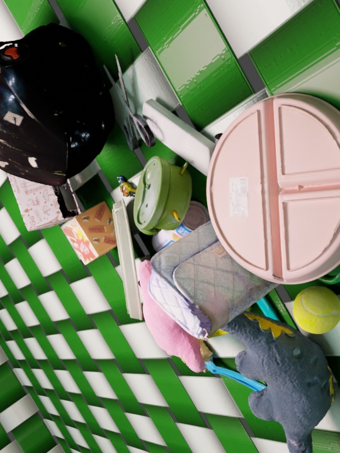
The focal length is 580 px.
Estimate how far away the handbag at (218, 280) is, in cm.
79.5
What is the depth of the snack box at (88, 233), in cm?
120.9
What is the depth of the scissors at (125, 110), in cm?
93.3
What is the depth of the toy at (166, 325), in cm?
98.1
